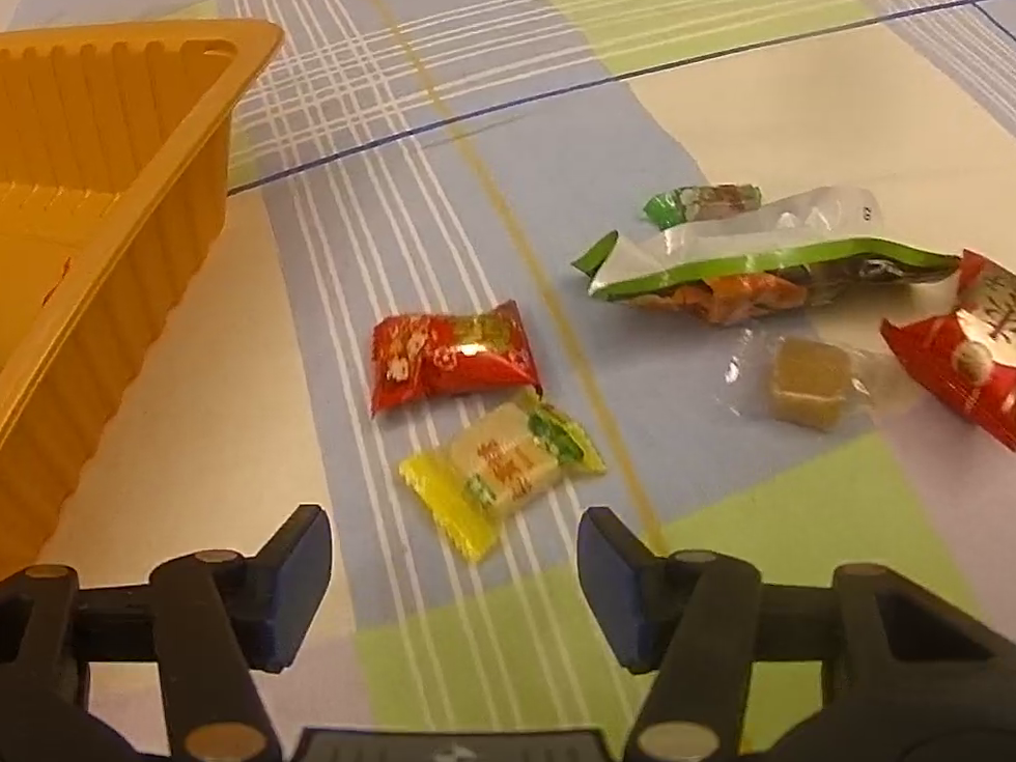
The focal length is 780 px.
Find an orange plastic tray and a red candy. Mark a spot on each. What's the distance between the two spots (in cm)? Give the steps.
Orange plastic tray: pixel (26, 194), depth ≈ 29.6 cm
Red candy: pixel (423, 354), depth ≈ 20.7 cm
Difference in the image plane ≈ 18.9 cm
Depth difference = 29.6 - 20.7 = 8.9 cm
Total distance = √(difference in the image plane² + depth difference²) = √(18.9² + 8.9²) = 20.9 cm
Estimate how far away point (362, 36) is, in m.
0.34
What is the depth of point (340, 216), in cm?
26.6
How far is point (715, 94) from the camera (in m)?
0.28
